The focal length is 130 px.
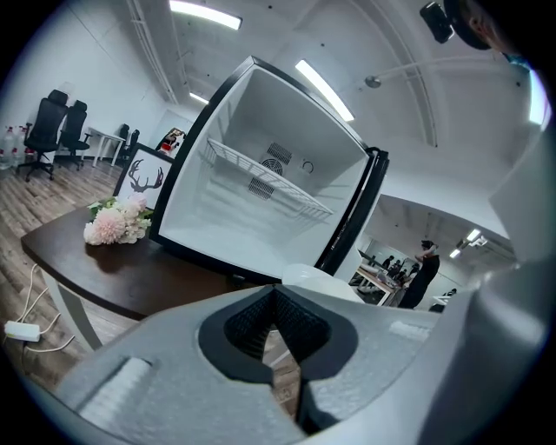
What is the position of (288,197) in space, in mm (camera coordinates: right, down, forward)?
(50, -90, 499)

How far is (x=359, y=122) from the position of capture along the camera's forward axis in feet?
6.874

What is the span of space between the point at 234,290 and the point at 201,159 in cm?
30.0

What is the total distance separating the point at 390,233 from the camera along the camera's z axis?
136.37 inches

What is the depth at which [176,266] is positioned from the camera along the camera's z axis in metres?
0.229

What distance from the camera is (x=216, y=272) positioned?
28.5cm

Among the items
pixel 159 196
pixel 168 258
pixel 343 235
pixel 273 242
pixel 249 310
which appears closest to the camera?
pixel 249 310

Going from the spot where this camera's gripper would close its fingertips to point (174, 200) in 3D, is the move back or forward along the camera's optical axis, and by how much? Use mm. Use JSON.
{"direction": "forward", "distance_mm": 107}

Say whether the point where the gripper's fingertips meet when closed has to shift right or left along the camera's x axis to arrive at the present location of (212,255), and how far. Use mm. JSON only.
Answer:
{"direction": "left", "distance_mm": 144}

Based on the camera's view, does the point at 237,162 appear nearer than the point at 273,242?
Yes

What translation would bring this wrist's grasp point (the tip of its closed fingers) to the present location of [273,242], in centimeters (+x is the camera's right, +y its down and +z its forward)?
(-1.9, 3.1, 40.8)

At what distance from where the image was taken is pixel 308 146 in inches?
16.11

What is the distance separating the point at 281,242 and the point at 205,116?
0.460 m

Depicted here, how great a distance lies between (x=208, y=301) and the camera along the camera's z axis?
74 millimetres

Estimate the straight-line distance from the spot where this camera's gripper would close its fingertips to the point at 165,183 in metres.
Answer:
0.263

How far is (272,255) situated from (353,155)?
40.1 cm

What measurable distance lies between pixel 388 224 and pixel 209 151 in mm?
5041

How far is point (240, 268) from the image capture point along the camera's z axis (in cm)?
28.3

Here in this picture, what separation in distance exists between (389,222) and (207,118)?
5.089m

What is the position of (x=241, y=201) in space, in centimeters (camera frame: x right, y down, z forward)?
(-11.9, -6.9, 45.0)

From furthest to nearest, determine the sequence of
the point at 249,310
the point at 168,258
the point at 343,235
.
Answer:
the point at 343,235 > the point at 168,258 > the point at 249,310

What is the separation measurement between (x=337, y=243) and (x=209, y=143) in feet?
1.263

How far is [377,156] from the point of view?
292mm

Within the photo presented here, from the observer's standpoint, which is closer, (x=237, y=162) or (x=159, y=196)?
(x=159, y=196)

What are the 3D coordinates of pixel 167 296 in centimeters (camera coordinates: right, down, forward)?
(-17.6, 12.4, 15.9)

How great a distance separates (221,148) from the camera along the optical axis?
0.809 feet

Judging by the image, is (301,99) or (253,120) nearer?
(301,99)
